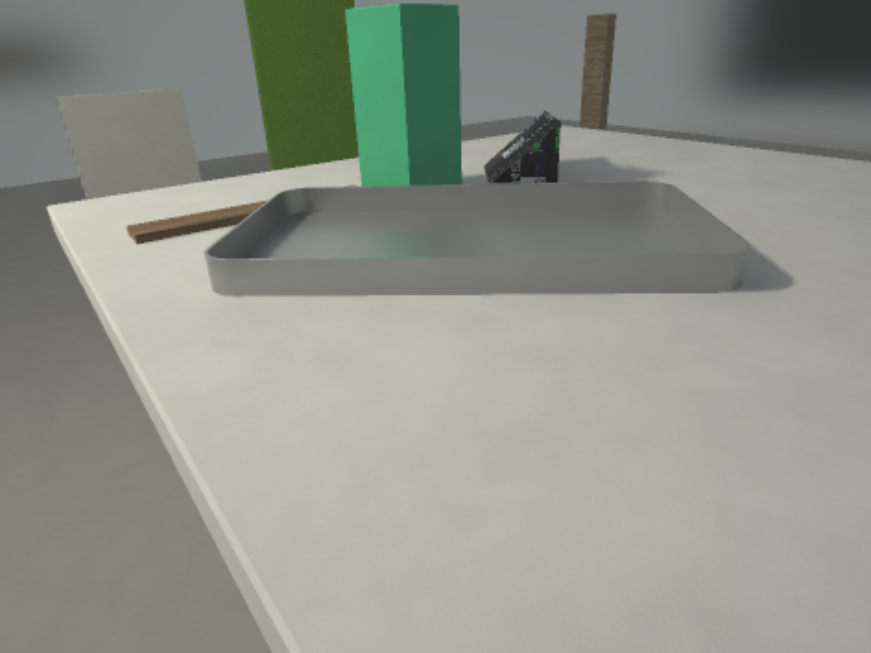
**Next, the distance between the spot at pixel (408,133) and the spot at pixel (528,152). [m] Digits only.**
0.140

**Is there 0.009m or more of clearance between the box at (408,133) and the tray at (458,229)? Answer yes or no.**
yes

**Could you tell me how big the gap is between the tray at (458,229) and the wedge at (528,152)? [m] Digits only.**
0.098

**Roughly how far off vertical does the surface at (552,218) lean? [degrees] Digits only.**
90

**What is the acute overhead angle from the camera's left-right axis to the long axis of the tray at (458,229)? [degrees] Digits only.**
4

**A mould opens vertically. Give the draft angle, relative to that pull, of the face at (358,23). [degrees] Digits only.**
0

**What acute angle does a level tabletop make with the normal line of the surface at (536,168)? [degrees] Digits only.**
0

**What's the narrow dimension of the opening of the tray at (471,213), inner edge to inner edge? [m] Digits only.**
0.179

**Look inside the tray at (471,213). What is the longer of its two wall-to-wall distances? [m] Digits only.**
0.321

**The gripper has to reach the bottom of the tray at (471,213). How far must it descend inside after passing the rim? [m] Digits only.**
0.021

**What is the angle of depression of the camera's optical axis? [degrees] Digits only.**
26

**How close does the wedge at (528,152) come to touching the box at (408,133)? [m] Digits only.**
0.045

